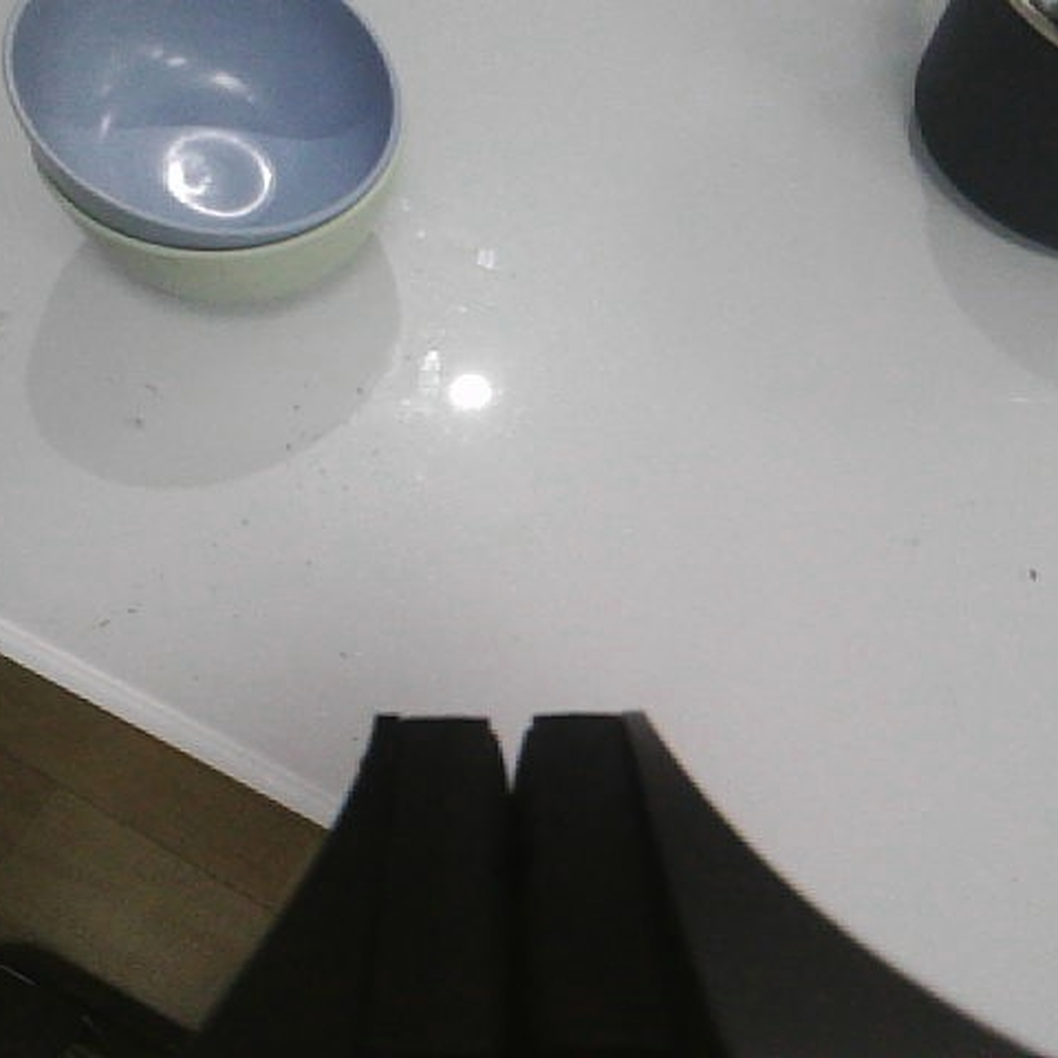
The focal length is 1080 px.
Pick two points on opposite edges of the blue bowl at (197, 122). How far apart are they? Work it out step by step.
Real size ~ 12.9 cm
Opposite edges: (23, 124), (397, 124)
Size in pixels = 397 - 23 = 374 px
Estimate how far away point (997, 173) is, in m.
0.459
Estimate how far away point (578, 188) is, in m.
0.474
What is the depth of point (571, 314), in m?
0.442
